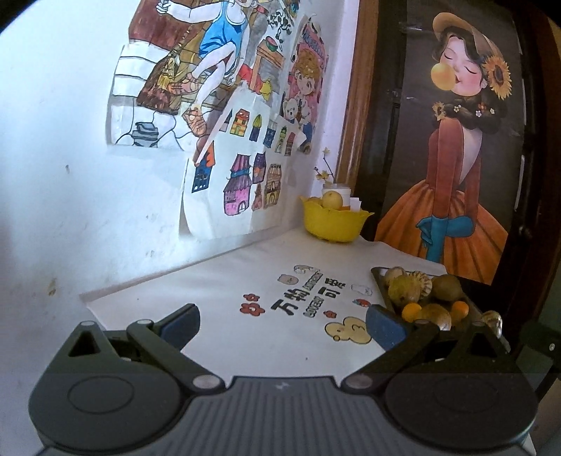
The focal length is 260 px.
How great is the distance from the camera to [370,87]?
726mm

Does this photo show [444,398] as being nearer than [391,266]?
Yes

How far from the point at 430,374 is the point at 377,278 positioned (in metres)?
0.452

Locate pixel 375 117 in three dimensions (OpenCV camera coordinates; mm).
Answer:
(382, -515, 930)

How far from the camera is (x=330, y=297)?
391 mm

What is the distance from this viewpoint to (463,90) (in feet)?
2.456

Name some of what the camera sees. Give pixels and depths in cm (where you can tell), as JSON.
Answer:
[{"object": "white mat", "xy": [245, 277], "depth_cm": 40.2}, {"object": "wall", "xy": [62, 147]}]

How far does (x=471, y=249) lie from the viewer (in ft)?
2.867

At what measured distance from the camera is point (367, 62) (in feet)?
2.301

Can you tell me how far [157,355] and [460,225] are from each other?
3.675 feet

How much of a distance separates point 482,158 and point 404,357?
1.123m

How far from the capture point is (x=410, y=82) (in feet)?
2.730

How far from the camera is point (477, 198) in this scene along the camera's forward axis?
826 millimetres

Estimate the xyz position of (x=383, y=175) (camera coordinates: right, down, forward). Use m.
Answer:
(0.407, -0.273, 0.970)

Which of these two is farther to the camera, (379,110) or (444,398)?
(379,110)

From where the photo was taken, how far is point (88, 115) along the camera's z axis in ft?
0.590

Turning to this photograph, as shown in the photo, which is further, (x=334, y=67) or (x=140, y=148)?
(x=334, y=67)

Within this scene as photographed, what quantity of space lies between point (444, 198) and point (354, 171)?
0.425m
